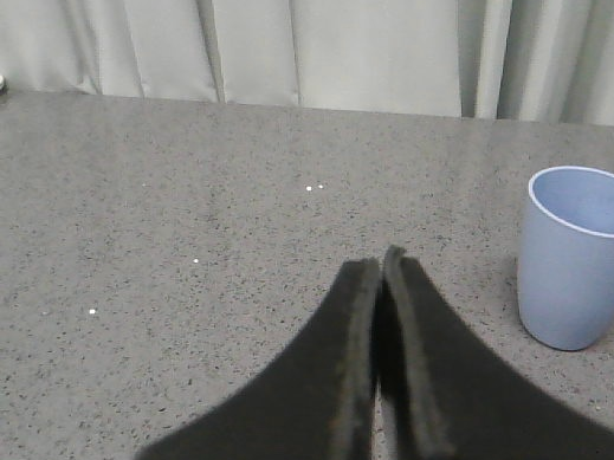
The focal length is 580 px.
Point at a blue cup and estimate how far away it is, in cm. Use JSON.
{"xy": [574, 284], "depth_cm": 34.9}
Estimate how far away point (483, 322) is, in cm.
40.8
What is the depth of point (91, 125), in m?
0.621
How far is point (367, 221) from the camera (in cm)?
50.3
